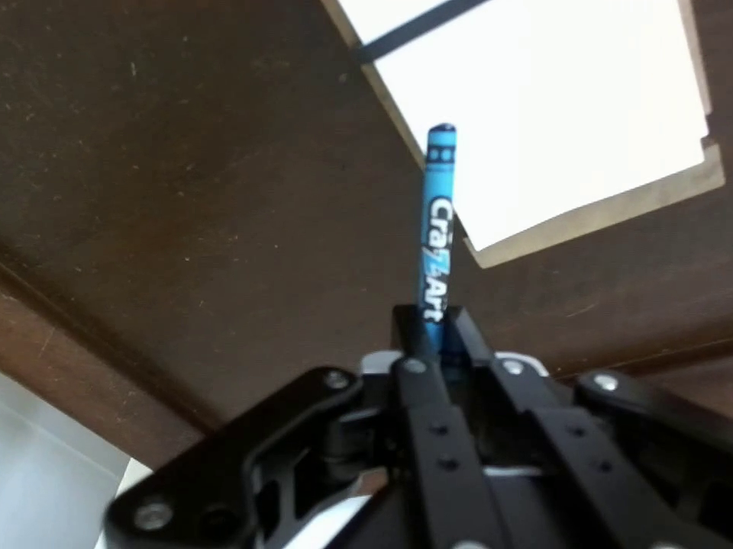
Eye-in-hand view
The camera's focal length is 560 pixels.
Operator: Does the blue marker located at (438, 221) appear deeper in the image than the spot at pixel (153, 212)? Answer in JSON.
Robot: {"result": false}
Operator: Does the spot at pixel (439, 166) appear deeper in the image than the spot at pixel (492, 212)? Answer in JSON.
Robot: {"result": false}
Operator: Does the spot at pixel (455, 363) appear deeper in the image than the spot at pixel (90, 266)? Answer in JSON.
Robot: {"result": false}
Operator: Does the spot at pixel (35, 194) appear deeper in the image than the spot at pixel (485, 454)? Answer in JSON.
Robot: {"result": true}
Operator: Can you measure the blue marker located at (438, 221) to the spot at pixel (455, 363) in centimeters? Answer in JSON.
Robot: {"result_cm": 3.8}
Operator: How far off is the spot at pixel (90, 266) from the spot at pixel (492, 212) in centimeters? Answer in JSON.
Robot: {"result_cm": 18.3}
